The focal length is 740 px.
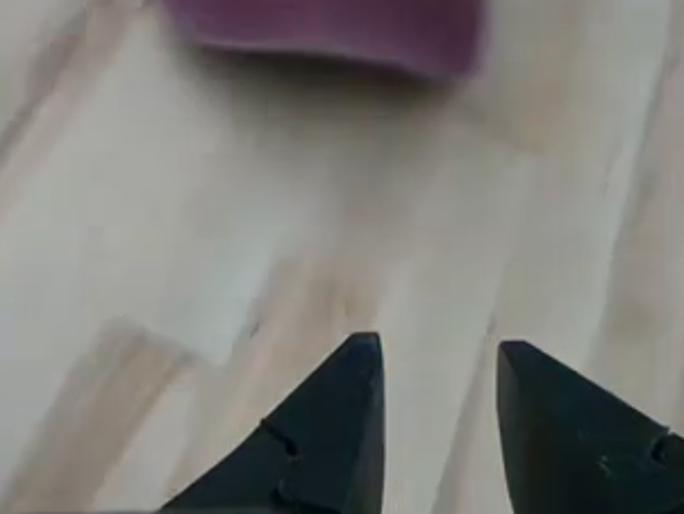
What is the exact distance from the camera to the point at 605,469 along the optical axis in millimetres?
68

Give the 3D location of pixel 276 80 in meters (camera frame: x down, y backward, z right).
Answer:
(-0.067, -0.281, -0.025)

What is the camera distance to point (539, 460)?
0.09 metres

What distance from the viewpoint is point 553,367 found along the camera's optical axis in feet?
0.31

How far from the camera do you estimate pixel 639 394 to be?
280 mm

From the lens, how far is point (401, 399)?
251 mm

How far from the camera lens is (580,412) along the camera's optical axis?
0.08 m

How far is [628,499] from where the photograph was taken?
0.06m

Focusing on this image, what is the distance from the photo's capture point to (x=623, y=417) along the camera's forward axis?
0.258 feet

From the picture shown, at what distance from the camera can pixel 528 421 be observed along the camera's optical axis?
8.9 centimetres

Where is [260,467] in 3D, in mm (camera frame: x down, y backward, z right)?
(19, -68, -7)

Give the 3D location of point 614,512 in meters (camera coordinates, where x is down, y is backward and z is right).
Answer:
(0.023, -0.066, 0.025)
